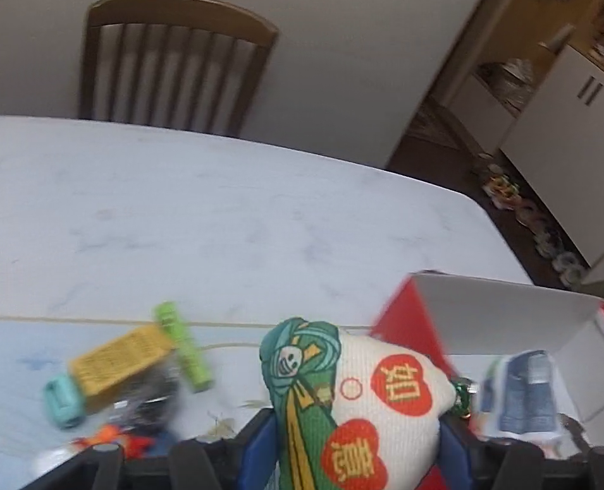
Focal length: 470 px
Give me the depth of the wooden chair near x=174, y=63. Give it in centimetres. 108.6 cm
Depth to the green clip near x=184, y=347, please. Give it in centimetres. 35.8 cm
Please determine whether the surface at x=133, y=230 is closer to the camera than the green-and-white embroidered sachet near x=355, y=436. nope
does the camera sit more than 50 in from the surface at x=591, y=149 yep
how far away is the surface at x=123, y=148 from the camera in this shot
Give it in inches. 21.1 in
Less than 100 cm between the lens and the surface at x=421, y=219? yep
